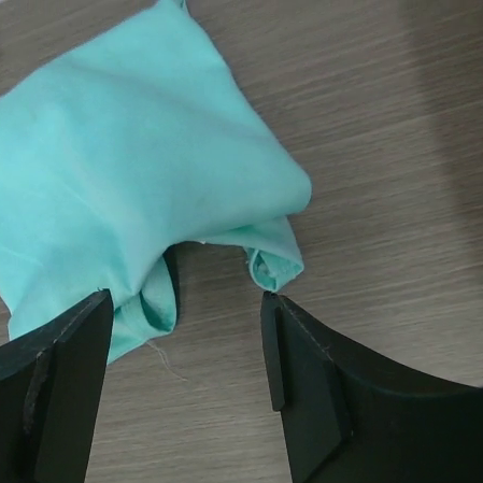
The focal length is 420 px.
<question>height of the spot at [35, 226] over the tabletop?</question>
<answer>Its height is 3.9 cm.</answer>
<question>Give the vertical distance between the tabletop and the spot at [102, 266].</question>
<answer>It's 4.7 cm up.</answer>
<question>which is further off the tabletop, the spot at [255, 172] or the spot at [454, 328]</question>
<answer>The spot at [255, 172] is higher.</answer>
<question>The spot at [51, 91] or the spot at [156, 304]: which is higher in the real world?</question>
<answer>It's the spot at [51, 91].</answer>
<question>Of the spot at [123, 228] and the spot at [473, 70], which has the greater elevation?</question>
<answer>It's the spot at [123, 228].</answer>
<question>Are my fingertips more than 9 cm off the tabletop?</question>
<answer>yes</answer>
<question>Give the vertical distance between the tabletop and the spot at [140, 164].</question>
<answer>It's 6.0 cm up.</answer>
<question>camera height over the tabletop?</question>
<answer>It's 27.1 cm up.</answer>
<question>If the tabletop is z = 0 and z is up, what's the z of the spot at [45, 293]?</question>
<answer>Its height is 4.4 cm.</answer>
